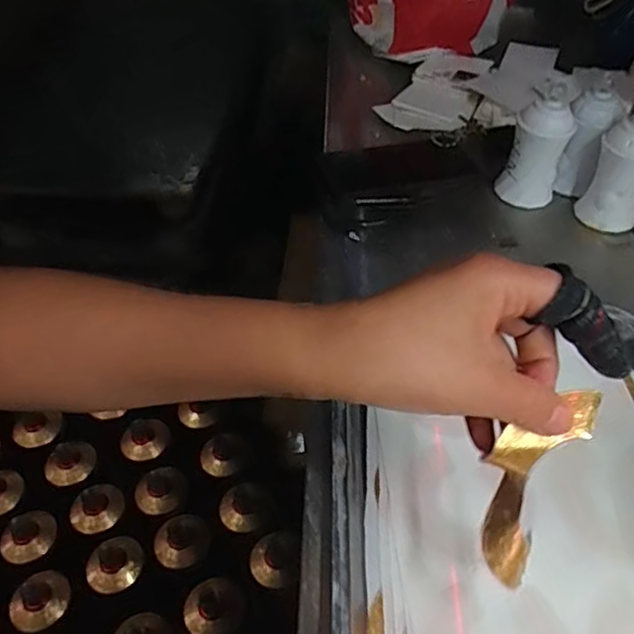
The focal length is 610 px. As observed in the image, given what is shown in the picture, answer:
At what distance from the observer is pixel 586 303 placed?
0.264m

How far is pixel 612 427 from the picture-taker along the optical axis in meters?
0.430

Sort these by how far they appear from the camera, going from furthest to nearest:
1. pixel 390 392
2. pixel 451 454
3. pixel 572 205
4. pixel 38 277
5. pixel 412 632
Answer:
pixel 572 205 → pixel 451 454 → pixel 412 632 → pixel 38 277 → pixel 390 392

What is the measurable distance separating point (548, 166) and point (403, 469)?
0.366m

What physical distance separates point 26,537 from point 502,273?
2.677 feet

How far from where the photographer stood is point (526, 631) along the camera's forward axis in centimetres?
35.7

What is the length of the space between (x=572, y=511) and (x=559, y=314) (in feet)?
0.661

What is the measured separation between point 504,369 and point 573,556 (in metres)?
0.213

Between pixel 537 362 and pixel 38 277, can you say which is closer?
pixel 537 362

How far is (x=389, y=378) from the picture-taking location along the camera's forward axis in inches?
9.53

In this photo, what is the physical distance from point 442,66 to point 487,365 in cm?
66.6

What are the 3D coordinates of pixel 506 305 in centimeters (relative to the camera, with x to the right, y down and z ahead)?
(8.0, -0.5, 25.7)

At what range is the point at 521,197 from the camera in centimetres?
63.3

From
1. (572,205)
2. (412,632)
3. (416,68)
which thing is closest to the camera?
(412,632)

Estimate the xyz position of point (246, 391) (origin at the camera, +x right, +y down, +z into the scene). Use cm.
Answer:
(-3.4, 3.5, 29.0)

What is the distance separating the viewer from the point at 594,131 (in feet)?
1.982

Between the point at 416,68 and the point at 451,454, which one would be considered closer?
the point at 451,454

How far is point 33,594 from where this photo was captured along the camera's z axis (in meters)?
0.788

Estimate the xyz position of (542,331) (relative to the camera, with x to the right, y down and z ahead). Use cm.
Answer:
(10.5, 0.7, 28.4)

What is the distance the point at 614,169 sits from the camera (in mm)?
573

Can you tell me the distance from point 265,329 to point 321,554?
0.193 meters

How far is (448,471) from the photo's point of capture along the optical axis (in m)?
0.422

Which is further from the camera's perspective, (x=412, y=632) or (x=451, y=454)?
(x=451, y=454)
